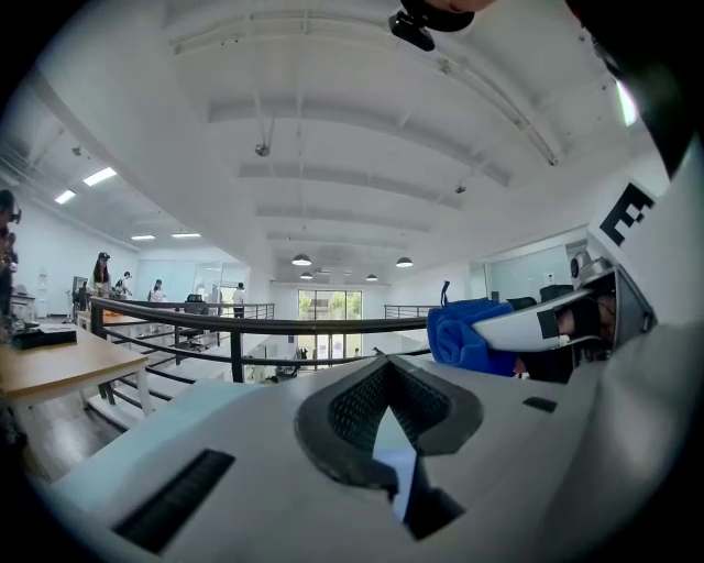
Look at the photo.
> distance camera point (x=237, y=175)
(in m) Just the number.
2.78
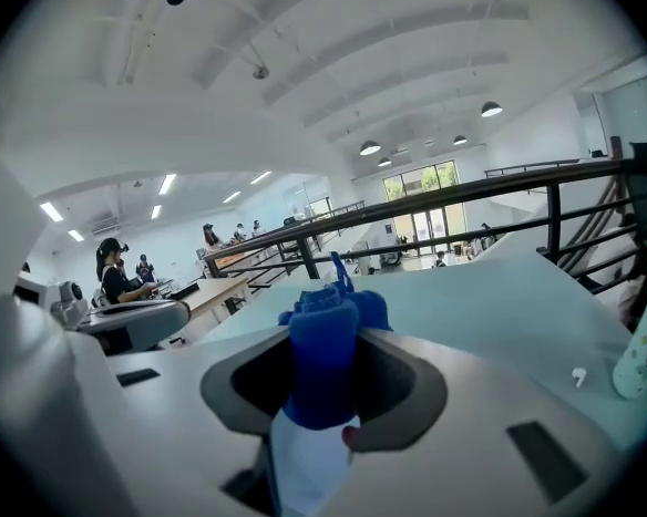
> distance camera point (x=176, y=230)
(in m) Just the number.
4.23
